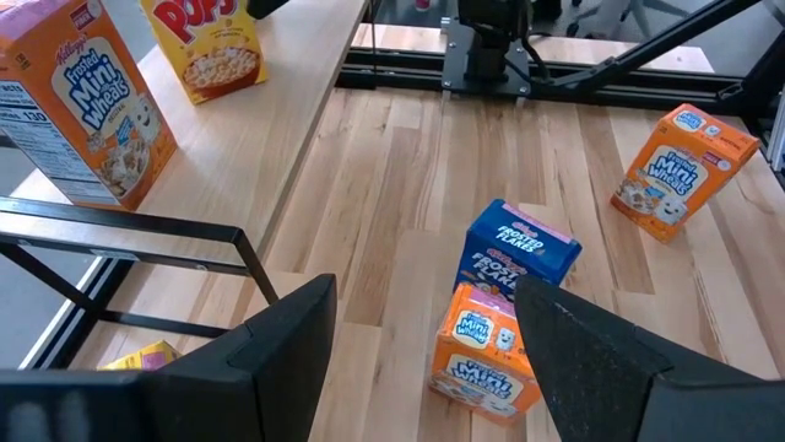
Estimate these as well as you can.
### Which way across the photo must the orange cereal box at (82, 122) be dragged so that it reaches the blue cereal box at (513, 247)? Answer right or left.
right

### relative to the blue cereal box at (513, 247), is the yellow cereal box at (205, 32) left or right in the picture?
left

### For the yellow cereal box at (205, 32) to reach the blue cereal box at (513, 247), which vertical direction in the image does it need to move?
down

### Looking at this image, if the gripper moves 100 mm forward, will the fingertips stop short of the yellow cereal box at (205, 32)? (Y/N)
Y

